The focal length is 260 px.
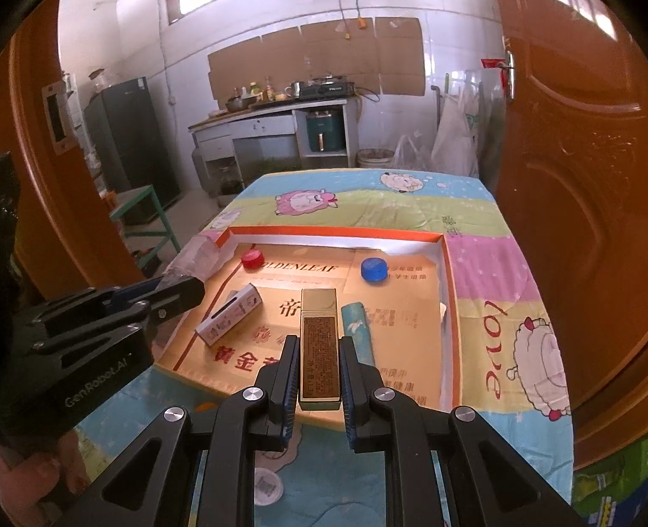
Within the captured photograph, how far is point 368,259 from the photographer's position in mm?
296

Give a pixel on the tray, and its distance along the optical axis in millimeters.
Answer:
[449, 291], 236 millimeters

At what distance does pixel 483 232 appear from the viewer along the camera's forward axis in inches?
13.52

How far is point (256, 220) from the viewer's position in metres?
0.442

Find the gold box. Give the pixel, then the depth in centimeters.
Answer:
(319, 350), 10.8 centimeters

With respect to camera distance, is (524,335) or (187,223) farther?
(187,223)

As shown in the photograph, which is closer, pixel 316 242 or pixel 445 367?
pixel 445 367

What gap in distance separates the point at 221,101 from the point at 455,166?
201.6 cm

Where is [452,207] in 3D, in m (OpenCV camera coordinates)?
(0.221, -0.097, 0.404)

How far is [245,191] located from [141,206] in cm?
218.4

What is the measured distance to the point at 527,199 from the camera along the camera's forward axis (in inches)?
24.23

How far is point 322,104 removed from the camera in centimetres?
133.8

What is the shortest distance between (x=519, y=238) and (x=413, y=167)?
641 mm

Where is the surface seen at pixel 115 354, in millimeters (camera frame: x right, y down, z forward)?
(-77, 32, 69)

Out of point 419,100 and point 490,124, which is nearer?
point 490,124

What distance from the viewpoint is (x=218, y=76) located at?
1.761m

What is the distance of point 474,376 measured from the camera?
0.185m

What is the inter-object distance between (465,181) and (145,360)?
0.602 meters

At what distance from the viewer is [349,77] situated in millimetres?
1602
